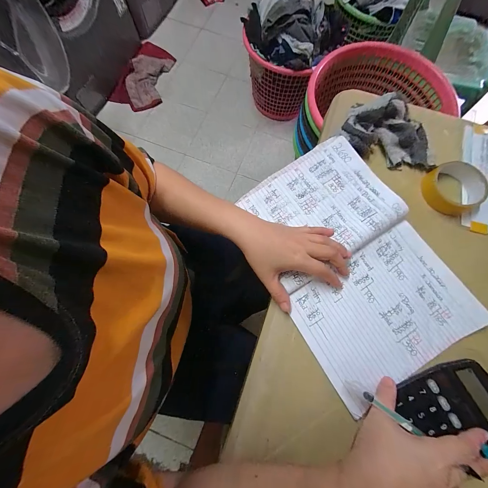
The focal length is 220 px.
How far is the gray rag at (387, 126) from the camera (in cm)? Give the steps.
Edge pixels: (340, 134), (426, 134)
Actual size ≈ 14.8 cm
Size in pixels = 426 - 340 = 86 px
Distance = focal length × actual size / size in pixels = 220 × 14.8 / 86 = 37.9 cm
